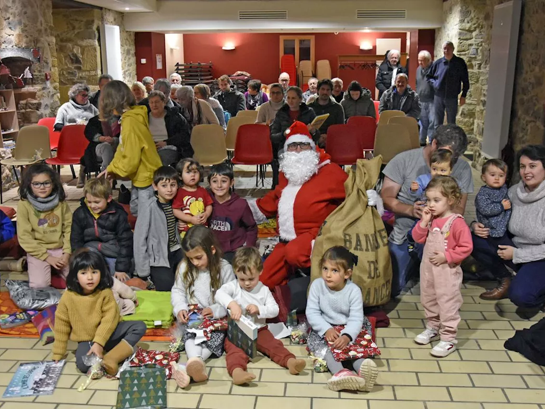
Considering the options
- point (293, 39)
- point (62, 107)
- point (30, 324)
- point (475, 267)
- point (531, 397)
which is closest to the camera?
point (531, 397)

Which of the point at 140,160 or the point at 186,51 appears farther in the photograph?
the point at 186,51

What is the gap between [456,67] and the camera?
362 inches

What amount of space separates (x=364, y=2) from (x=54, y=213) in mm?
9660

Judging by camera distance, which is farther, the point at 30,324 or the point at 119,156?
the point at 119,156

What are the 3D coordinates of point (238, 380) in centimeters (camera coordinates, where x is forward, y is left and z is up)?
(314, 18, -94)

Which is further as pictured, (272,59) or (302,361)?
(272,59)

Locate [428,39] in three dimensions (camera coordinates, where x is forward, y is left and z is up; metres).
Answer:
(12.78, -3.40, 3.60)

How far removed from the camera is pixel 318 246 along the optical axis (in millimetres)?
3711

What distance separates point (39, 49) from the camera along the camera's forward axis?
9062 mm

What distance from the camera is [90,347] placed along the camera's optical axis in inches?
131

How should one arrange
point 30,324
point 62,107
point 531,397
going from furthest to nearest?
point 62,107, point 30,324, point 531,397

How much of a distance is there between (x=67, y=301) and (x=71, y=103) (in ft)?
18.1

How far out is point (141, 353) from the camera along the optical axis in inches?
133

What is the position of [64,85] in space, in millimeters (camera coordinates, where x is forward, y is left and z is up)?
(11394, 4014, 2293)

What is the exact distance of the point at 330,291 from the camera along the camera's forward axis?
11.2ft

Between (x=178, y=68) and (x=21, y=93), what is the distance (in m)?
6.67

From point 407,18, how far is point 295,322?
10038mm

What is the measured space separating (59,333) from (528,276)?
300cm

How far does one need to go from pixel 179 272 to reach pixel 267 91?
35.0 feet

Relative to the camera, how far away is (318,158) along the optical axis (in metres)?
4.12

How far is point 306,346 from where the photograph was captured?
141 inches

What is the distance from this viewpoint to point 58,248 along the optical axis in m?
4.46
